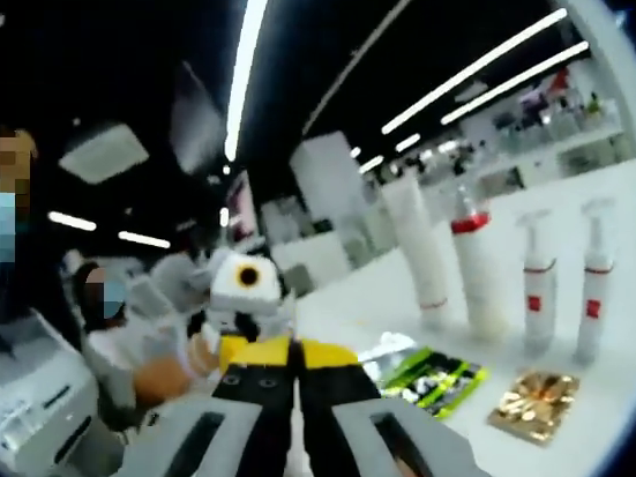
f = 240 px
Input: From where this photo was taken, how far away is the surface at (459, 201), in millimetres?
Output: About 201mm.
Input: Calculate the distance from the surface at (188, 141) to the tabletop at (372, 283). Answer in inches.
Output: About 36.8in.
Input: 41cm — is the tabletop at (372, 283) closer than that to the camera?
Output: No.
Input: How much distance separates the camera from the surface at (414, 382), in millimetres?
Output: About 191mm.
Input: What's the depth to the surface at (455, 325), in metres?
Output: About 0.257m.
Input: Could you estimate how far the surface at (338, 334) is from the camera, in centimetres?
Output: About 37.3cm.
